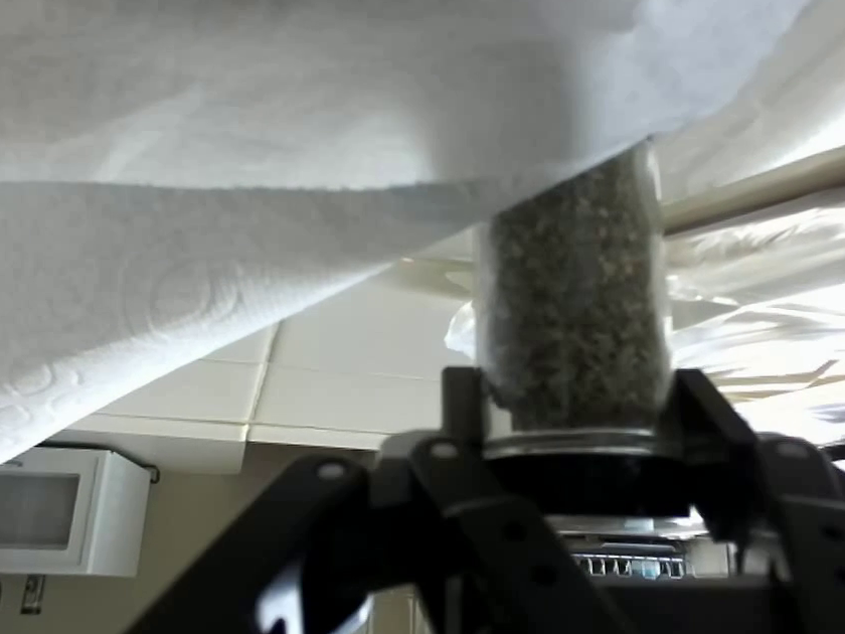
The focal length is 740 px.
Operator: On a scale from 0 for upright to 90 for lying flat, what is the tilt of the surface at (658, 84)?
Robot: 3 degrees.
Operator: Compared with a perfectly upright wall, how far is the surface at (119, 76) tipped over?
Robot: 84 degrees.
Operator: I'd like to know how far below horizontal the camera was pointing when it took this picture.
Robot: 20 degrees.
